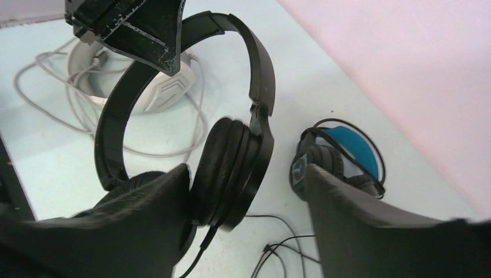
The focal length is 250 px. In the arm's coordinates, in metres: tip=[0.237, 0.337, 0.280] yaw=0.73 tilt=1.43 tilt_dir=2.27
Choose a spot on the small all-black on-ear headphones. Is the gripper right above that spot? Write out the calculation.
Small all-black on-ear headphones: at (321, 154)
Going straight down, the gripper lands at: (246, 169)
Offset right in the picture: about 0.167 m
Offset up in the picture: about 0.123 m
Picture right, in the arm's axes = (cos(yaw), sin(yaw)) = (cos(0.73), sin(0.73)) = (0.745, 0.667)
Picture up, in the arm's axes = (-sin(yaw), cos(yaw)) = (-0.667, 0.745)
Move = offset right * picture right + offset up * picture up = 0.167 * (0.745, 0.667) + 0.123 * (-0.667, 0.745) = (0.042, 0.203) m
New position = tip + move = (0.237, 0.337) + (0.042, 0.203) = (0.279, 0.540) m
Distance to move = sqrt(0.042^2 + 0.203^2) = 0.207 m
Lined up (within 0.02 m)? 0.207 >= 0.02, so no
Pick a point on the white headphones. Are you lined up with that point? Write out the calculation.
White headphones: at (168, 88)
Going straight down, the gripper lands at: (246, 169)
Offset right in the picture: about -0.083 m
Offset up in the picture: about 0.215 m
Picture right, in the arm's axes = (cos(yaw), sin(yaw)) = (cos(0.73), sin(0.73)) = (0.745, 0.667)
Picture up, in the arm's axes = (-sin(yaw), cos(yaw)) = (-0.667, 0.745)
Move = offset right * picture right + offset up * picture up = -0.083 * (0.745, 0.667) + 0.215 * (-0.667, 0.745) = (-0.205, 0.105) m
New position = tip + move = (0.237, 0.337) + (-0.205, 0.105) = (0.032, 0.442) m
Distance to move = sqrt((-0.205)^2 + 0.105^2) = 0.230 m
Lined up (within 0.02 m)? 0.230 >= 0.02, so no
